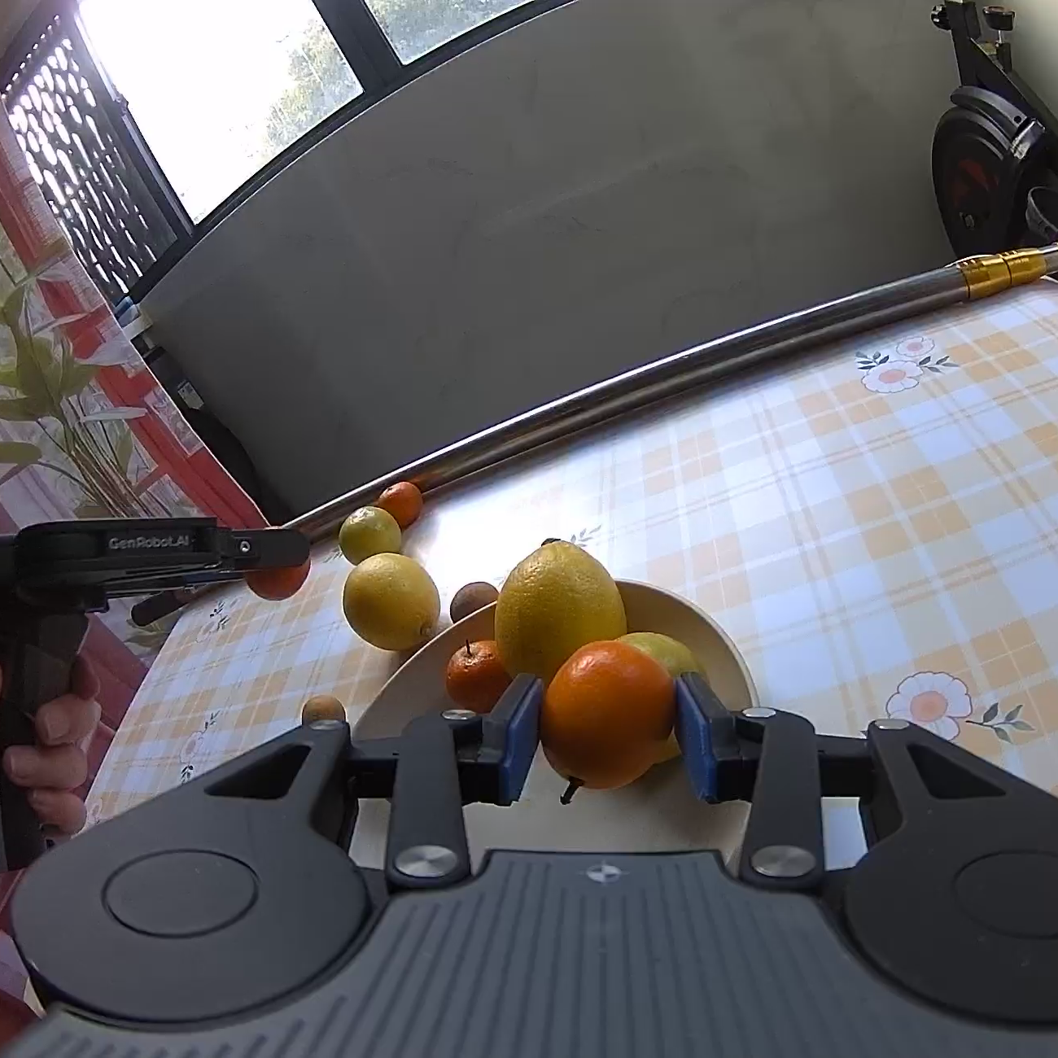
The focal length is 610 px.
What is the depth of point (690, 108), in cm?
106.2
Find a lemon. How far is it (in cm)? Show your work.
Location: (388, 601)
Edges: (391, 553), (391, 649)
Size in pixels = 649 - 553 = 96 px
Physical size ≈ 5.4 cm
Depth = focal length × physical size / size in pixels = 610 × 5.4 / 96 = 34.3 cm
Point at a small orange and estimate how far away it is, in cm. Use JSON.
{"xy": [478, 681], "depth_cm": 26.1}
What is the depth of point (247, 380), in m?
1.490
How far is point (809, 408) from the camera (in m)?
0.350
